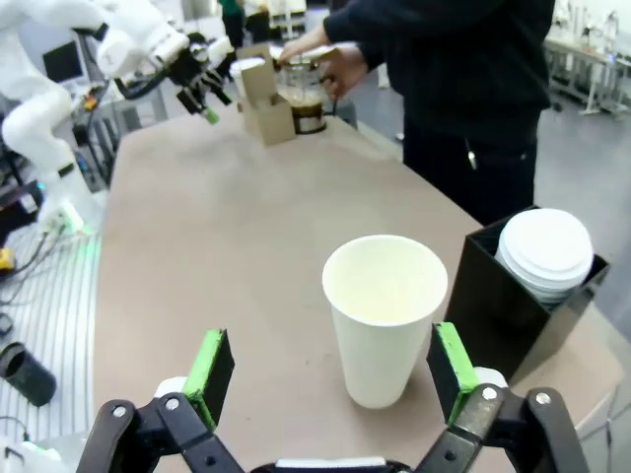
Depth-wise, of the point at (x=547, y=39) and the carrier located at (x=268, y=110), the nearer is the carrier located at (x=268, y=110).
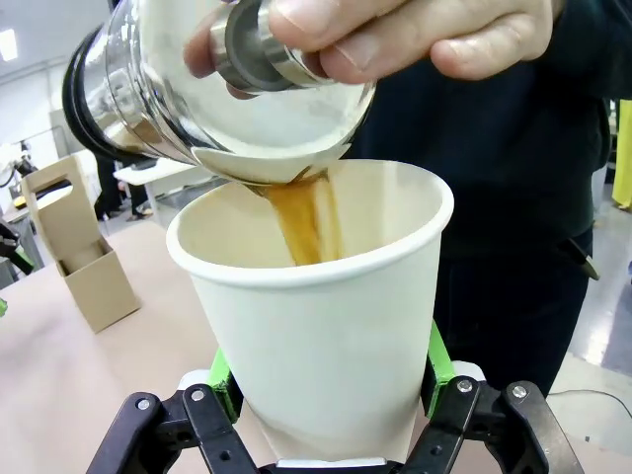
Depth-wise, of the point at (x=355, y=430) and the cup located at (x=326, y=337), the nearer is the cup located at (x=326, y=337).
